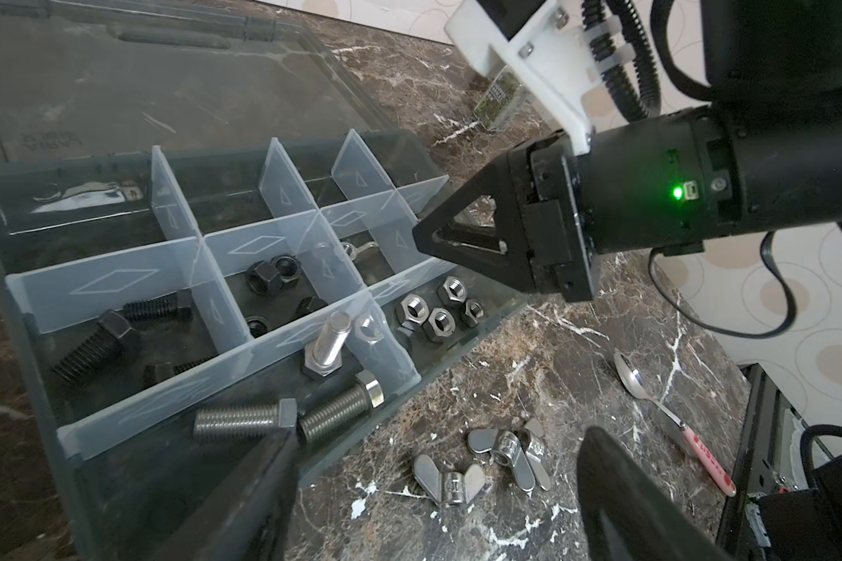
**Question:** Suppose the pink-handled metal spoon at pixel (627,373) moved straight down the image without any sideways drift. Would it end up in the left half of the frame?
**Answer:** No

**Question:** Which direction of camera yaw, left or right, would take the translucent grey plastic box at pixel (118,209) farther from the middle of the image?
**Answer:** Right

